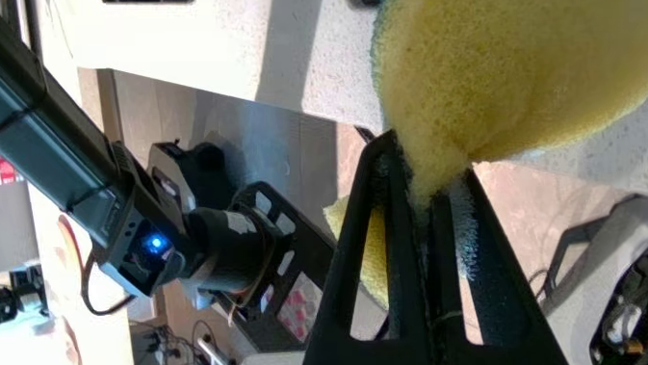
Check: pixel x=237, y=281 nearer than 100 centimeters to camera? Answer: Yes.
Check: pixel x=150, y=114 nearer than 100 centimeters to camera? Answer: No.
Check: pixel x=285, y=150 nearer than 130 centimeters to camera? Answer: No.
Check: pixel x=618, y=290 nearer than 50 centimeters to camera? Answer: No.
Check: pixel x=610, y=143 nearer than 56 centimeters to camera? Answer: Yes.
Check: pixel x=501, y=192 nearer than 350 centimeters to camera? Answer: Yes.
